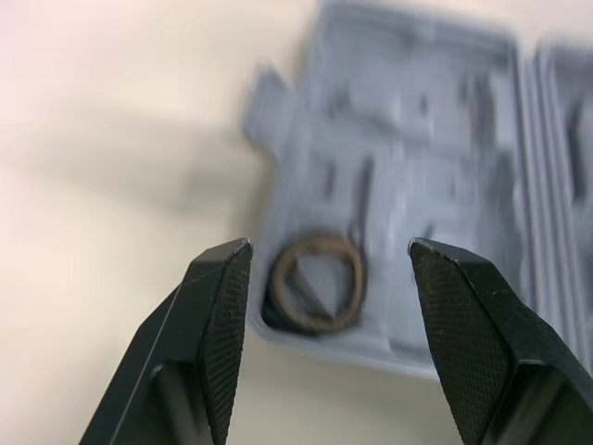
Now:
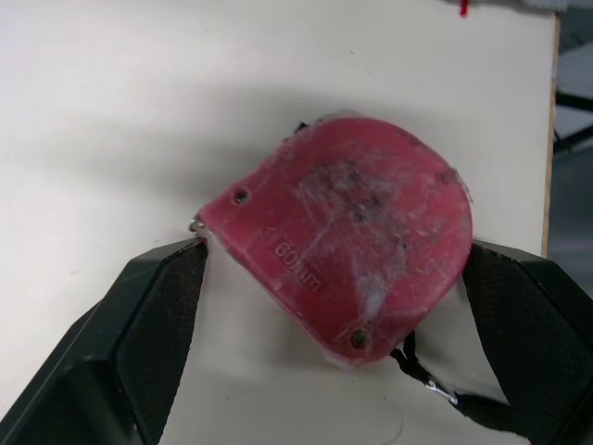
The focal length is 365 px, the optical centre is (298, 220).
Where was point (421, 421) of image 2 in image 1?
out of view
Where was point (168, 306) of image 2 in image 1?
on the gripper
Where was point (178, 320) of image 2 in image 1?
on the gripper
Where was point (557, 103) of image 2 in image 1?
out of view
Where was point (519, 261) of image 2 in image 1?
on the gripper
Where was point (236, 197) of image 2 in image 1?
moved
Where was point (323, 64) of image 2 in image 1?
out of view
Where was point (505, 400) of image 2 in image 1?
on the gripper
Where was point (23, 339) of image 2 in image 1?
out of view
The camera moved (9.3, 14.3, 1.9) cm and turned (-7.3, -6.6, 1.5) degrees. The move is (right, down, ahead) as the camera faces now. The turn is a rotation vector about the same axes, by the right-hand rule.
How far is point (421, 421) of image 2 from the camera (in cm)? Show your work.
Match in image 1: out of view, so can't triangulate
Depth ≈ 9.0 cm
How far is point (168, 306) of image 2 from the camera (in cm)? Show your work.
Match in image 1: it moves with the camera, so can't triangulate
Depth ≈ 7.5 cm
